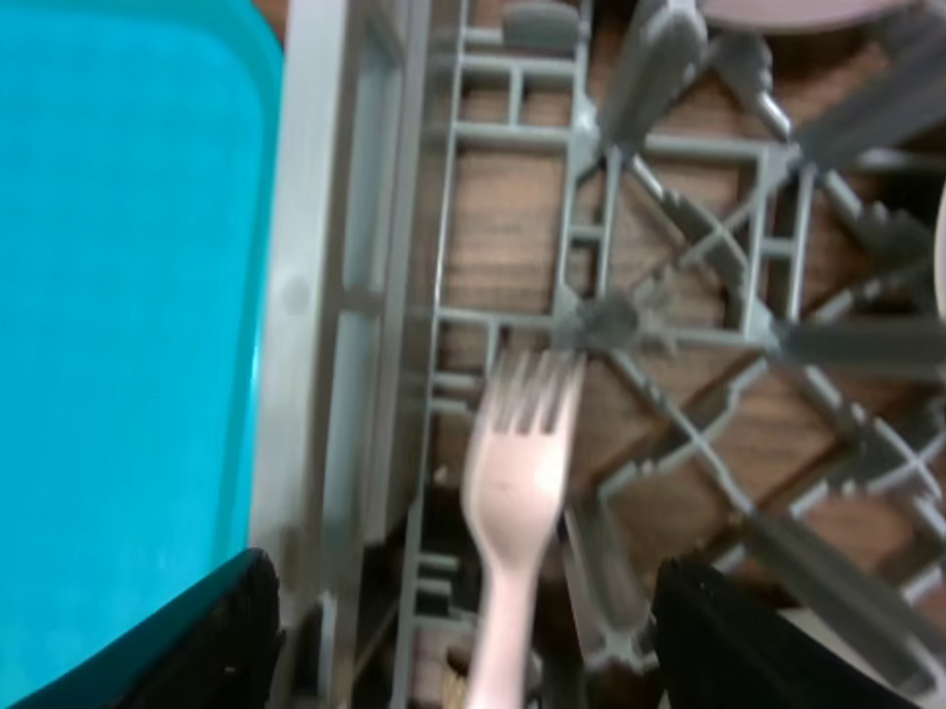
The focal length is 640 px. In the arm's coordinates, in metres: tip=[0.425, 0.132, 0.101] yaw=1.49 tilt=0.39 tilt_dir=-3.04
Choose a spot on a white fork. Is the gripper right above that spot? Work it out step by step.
White fork: pixel (511, 491)
Where the gripper would land: (480, 504)
Gap right in the picture ≈ 0.007 m
Gap up in the picture ≈ 0.003 m
Picture right, in the arm's axes = (cos(yaw), sin(yaw)) = (cos(1.49), sin(1.49)) = (0.081, 0.997)
Picture up, in the arm's axes = (-sin(yaw), cos(yaw)) = (-0.997, 0.081)
Move = gap right · picture right + gap up · picture up = 0.007 · (0.081, 0.997) + 0.003 · (-0.997, 0.081) = (-0.002, 0.007) m
Target = tip + move = (0.425, 0.132) + (-0.002, 0.007) = (0.423, 0.139) m
Distance to move = √((-0.002)² + 0.007²) = 0.007 m
Lined up (within 0.02 m)? 0.007 < 0.02, so yes
